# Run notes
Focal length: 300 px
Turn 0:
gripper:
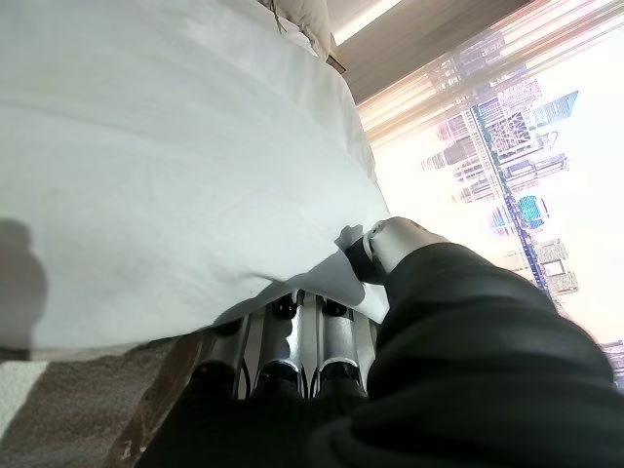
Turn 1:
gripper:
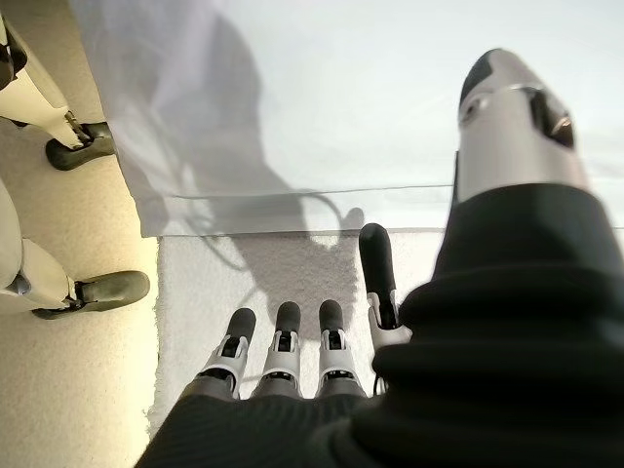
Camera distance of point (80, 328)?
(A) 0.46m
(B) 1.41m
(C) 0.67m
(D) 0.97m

(A)

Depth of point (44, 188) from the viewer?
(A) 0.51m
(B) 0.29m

(A)

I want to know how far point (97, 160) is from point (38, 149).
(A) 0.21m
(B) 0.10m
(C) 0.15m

(B)

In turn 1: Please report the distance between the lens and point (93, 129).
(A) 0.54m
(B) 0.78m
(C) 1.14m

(A)

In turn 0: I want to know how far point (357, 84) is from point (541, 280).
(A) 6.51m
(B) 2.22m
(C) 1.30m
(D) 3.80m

(B)

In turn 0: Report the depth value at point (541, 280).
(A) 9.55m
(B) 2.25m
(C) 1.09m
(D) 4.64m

(B)

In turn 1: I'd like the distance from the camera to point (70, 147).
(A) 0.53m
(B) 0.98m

(A)

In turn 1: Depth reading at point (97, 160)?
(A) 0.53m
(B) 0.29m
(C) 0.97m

(A)

